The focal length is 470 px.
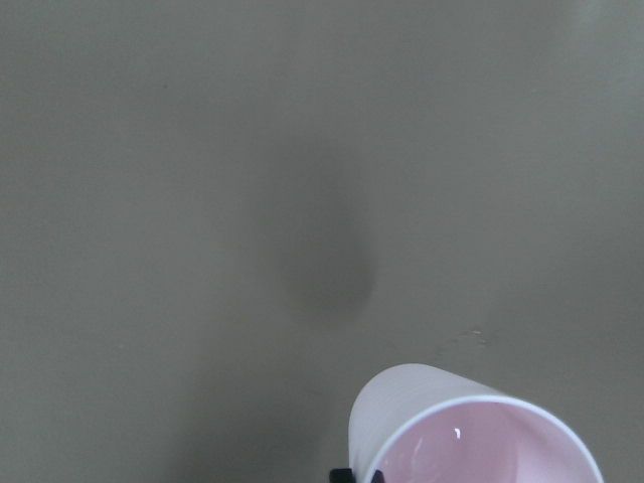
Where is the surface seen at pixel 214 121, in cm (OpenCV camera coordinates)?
(-6.7, -7.7, 29.1)

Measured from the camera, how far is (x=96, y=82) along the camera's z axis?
29.0 centimetres

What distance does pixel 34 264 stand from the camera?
293mm

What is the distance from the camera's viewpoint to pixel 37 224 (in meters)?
0.29

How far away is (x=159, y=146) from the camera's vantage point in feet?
0.96

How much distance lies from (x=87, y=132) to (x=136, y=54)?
2.25 inches

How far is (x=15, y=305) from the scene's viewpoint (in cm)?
29.3

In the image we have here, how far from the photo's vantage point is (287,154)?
0.957 feet

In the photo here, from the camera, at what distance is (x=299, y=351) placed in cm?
29.5

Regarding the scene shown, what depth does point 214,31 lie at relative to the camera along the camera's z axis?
290mm

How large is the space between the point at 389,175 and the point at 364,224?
35mm

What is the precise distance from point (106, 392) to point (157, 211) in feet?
0.39

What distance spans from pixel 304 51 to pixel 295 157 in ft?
0.21

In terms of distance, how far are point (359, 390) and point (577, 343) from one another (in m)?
0.14

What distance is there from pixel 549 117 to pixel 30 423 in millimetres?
379

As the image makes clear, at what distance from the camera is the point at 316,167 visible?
0.29 m

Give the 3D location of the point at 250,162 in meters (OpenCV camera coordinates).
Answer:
(-0.045, -0.051, 0.292)

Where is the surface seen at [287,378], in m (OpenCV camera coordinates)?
(-0.022, 0.085, 0.295)
